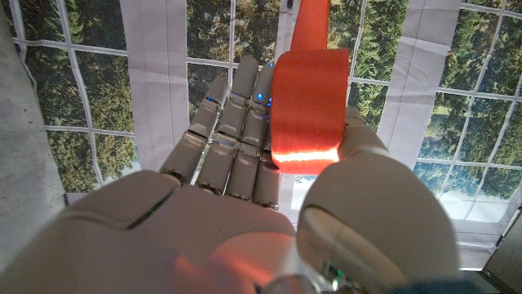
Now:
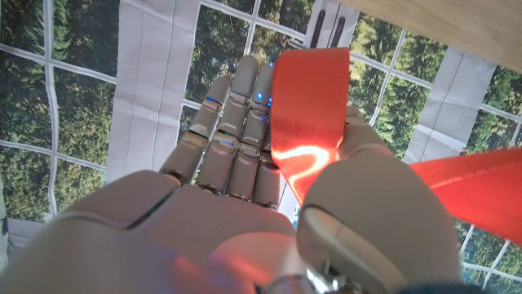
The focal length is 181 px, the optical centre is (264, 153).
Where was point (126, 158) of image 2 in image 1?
[149, 122]
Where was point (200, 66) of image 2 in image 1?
[195, 23]
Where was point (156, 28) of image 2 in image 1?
out of view
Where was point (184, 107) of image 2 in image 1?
[188, 64]
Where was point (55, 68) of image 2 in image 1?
[76, 51]
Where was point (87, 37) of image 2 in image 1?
[96, 17]
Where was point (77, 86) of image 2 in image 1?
[96, 64]
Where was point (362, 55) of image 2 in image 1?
out of view
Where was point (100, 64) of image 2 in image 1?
[111, 40]
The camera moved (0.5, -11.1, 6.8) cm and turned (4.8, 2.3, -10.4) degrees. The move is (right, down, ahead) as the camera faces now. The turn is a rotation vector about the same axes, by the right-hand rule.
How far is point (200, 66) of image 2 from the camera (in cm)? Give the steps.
Same point in image 1: (195, 23)
Lens distortion: small, but non-square pixels can throw off triangulation
Depth ≈ 40.6 cm
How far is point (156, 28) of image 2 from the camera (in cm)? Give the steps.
Same point in image 1: out of view, so can't triangulate
Depth ≈ 38.6 cm
